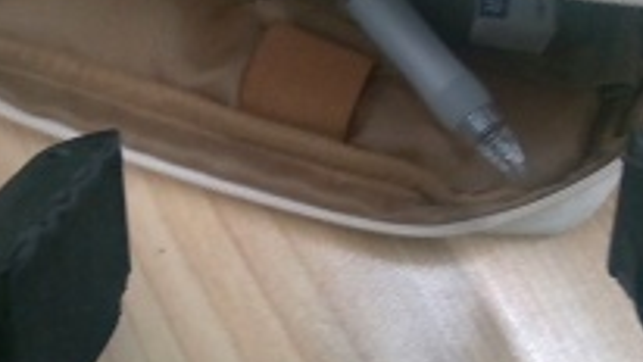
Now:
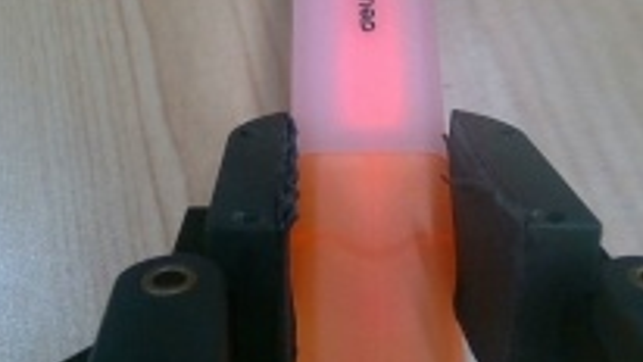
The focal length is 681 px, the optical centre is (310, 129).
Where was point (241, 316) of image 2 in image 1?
on the gripper
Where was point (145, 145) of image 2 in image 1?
out of view
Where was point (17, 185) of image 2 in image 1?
out of view
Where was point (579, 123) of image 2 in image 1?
out of view
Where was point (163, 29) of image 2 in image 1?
out of view
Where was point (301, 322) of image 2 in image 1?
out of view
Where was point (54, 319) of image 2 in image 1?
out of view
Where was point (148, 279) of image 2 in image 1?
on the gripper
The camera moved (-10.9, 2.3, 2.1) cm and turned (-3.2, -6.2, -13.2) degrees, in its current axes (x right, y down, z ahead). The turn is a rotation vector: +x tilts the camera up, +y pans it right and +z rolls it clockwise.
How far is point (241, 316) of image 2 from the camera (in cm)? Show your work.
Same point in image 1: it moves with the camera, so can't triangulate
Depth ≈ 7.0 cm
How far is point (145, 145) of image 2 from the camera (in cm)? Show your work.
Same point in image 1: out of view, so can't triangulate
Depth ≈ 13.2 cm
